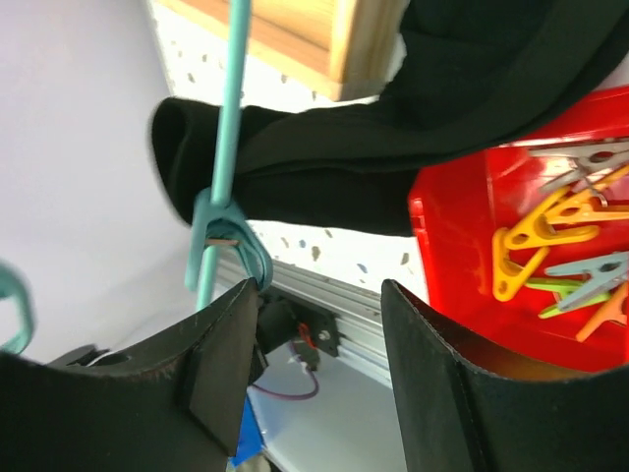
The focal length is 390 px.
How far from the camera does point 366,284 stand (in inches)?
16.92

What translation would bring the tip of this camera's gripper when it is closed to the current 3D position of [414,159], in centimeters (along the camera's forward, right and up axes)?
(3.9, 4.6, 5.8)

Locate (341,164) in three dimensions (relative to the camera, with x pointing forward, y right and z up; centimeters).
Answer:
(18.9, 0.9, 3.8)

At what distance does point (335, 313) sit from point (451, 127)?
0.34 meters

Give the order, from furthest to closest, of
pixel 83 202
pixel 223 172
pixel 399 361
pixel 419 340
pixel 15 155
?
pixel 83 202 → pixel 15 155 → pixel 223 172 → pixel 399 361 → pixel 419 340

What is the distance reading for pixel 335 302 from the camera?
0.49 metres

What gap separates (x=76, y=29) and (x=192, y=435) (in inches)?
28.49

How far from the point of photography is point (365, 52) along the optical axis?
0.906ft

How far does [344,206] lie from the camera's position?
8.97 inches

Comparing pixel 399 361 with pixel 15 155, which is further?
pixel 15 155

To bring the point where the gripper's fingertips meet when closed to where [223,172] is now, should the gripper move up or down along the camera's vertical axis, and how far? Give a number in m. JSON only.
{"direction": "up", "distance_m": 0.046}

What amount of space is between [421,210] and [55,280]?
2.077ft

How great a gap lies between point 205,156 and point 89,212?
1.889 feet

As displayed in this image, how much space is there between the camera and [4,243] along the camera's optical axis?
0.57m

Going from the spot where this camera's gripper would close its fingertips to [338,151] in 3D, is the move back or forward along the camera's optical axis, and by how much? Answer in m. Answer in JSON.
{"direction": "forward", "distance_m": 0.038}

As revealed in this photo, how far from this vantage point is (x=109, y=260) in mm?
669

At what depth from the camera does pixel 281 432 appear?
0.84 meters

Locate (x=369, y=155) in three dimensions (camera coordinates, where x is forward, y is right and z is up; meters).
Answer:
(0.188, 0.023, 0.042)

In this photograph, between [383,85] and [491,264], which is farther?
[383,85]

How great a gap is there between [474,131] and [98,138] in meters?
0.64

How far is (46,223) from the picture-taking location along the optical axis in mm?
602

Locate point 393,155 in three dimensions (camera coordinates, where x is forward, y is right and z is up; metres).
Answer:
(0.188, 0.035, 0.042)

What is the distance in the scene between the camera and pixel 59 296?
62.8 centimetres

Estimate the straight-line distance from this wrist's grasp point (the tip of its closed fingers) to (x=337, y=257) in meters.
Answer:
0.30

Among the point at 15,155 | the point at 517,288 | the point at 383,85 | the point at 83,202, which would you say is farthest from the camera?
the point at 83,202

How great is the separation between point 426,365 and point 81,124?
700 millimetres

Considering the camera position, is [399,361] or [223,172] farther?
[223,172]
